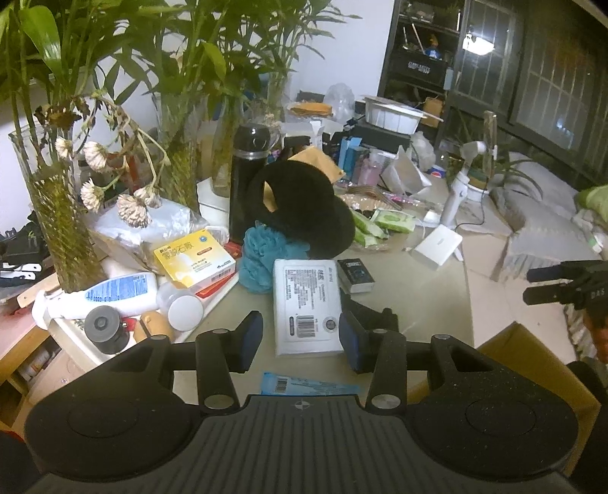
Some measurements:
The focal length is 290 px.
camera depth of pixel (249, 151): 43 cm
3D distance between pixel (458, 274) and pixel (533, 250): 101 cm
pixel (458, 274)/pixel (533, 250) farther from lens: pixel (533, 250)
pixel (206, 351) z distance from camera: 8 cm
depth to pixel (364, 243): 58 cm
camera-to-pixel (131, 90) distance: 40 cm
